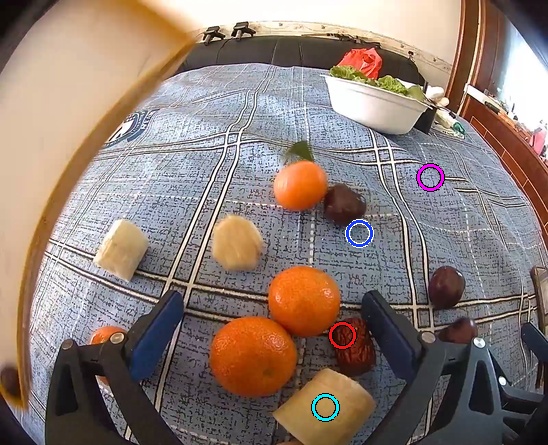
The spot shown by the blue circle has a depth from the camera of 0.14 m.
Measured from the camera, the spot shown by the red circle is 0.09 m away.
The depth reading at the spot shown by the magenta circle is 0.16 m.
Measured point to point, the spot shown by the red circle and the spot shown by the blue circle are 0.08 m apart.
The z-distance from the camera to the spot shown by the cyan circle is 0.05 m.
